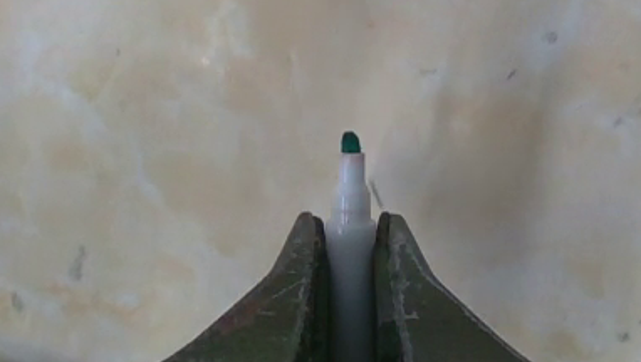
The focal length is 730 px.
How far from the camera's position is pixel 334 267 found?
0.12m

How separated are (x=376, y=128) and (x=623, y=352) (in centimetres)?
7.8

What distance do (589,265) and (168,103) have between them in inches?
4.50

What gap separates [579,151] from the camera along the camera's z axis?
162mm

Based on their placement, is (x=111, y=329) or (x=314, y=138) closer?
(x=314, y=138)

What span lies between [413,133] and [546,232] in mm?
39

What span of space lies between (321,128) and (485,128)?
41mm

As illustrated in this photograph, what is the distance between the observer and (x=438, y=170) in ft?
0.57

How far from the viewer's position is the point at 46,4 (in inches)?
8.01

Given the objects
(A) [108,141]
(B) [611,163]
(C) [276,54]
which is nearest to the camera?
(B) [611,163]

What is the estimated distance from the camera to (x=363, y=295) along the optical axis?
121 mm

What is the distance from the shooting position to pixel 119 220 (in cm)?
20.6

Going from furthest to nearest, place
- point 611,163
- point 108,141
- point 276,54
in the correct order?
point 108,141, point 276,54, point 611,163

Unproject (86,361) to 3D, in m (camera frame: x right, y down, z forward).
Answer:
(-0.067, 0.051, 0.218)

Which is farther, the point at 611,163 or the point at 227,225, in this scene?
the point at 227,225

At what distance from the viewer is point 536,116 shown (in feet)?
0.54

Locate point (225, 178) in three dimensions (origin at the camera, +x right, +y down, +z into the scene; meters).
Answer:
(-0.024, -0.001, 0.193)

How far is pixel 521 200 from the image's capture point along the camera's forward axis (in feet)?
0.55

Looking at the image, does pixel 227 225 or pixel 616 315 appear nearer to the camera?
pixel 616 315

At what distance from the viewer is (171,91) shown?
0.20 metres

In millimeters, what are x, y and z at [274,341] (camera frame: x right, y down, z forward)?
(-5, 18, 86)

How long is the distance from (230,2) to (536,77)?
79 mm
